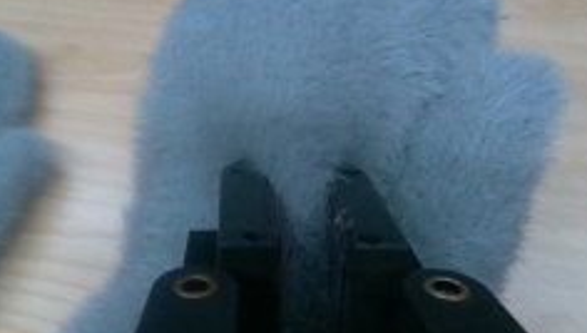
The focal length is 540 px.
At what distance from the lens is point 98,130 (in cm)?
24.4

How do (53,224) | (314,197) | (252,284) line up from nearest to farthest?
(252,284) < (314,197) < (53,224)

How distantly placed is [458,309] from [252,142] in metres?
0.06

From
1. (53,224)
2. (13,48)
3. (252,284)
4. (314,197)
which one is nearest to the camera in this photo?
(252,284)

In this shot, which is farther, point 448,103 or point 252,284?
point 448,103

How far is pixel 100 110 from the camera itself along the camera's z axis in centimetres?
25.0

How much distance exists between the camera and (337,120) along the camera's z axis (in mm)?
114

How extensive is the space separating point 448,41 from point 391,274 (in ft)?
0.23

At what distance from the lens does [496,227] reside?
11.5cm

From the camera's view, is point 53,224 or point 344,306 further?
point 53,224

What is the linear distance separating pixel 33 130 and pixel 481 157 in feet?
0.60

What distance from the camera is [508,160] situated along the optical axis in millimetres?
118

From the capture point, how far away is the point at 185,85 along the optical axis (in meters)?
0.12

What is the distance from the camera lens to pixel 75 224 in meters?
0.22

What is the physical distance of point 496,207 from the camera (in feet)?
0.38

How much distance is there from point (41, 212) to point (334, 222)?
17.3cm

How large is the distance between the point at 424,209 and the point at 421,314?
0.05m

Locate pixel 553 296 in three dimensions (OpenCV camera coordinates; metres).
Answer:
(0.093, 0.047, 0.204)

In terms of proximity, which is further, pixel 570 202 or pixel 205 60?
pixel 570 202

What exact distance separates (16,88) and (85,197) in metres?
0.06

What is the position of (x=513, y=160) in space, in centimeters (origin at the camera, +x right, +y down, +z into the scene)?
(4.5, -0.1, 11.8)

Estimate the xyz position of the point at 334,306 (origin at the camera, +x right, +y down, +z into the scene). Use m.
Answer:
(0.006, 0.022, 0.086)

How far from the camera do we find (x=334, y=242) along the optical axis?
0.09m
